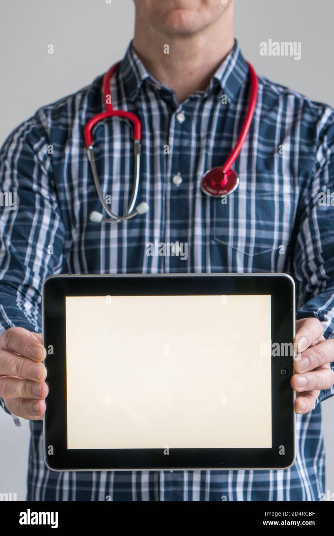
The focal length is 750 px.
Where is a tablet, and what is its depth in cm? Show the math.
Pixel: (168, 372)
Endpoints: (49, 372), (292, 372)
Size in the image = 292 - 49 = 243 px
Real size: about 22.9 cm
Depth = focal length * real size / size in the image = 750 * 22.9 / 243 = 70.7 cm
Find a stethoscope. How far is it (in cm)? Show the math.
Pixel: (211, 177)
Endpoints: (90, 163), (243, 144)
Size in the image = sqrt((243 - 90)^2 + (163 - 144)^2) = 154 px
Real size: about 18.0 cm
Depth = focal length * real size / size in the image = 750 * 18.0 / 154 = 87.7 cm
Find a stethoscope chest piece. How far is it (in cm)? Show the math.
Pixel: (219, 182)
Endpoints: (202, 185), (238, 179)
Size in the image = sqrt((238 - 202)^2 + (185 - 179)^2) = 36 px
Real size: about 4.3 cm
Depth = focal length * real size / size in the image = 750 * 4.3 / 36 = 89.6 cm
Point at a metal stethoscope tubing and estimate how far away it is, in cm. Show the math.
Pixel: (134, 194)
Endpoints: (116, 222), (135, 140)
Size in the image = sqrt((135 - 116)^2 + (222 - 140)^2) = 84 px
Real size: about 9.9 cm
Depth = focal length * real size / size in the image = 750 * 9.9 / 84 = 88.4 cm
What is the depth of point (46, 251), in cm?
88.4
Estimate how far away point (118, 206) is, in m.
0.90
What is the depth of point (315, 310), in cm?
77.9
